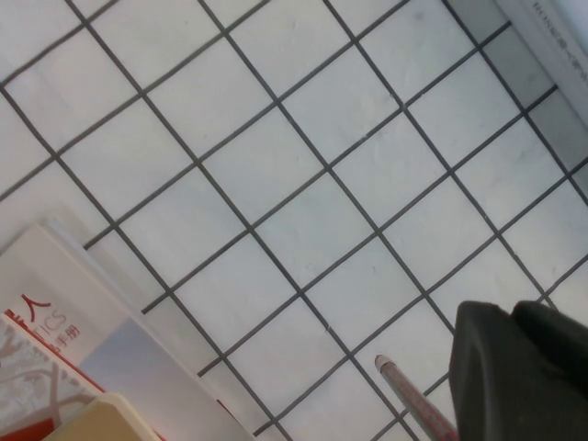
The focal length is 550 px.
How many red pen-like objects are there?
There is one red pen-like object.
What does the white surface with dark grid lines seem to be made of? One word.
Tile
I'd like the distance from the camera to the red pen at [409, 394].
Roughly 273 millimetres.
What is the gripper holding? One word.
Nothing
